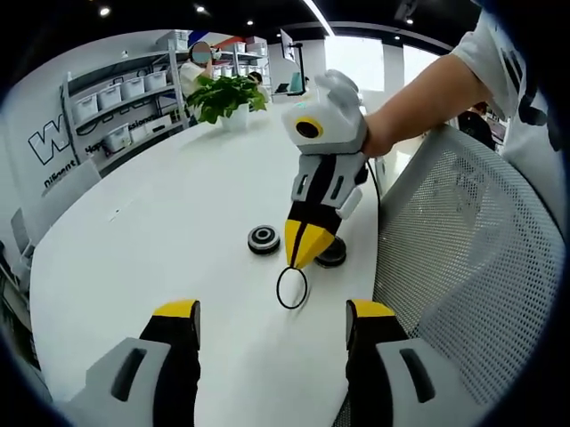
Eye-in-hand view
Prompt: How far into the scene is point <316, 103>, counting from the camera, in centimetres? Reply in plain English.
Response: The camera sees point <316, 103> at a depth of 14.0 centimetres.

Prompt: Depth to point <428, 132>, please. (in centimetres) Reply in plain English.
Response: The range from the camera to point <428, 132> is 20.9 centimetres.

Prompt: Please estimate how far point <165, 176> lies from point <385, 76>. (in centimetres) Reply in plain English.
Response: The actual distance between point <165, 176> and point <385, 76> is close to 563.1 centimetres.

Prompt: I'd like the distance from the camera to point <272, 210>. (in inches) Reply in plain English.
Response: The depth of point <272, 210> is 12.5 inches.

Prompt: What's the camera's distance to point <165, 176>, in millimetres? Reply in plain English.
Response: Point <165, 176> appears at a camera distance of 491 millimetres.

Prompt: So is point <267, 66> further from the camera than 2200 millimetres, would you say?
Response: Yes

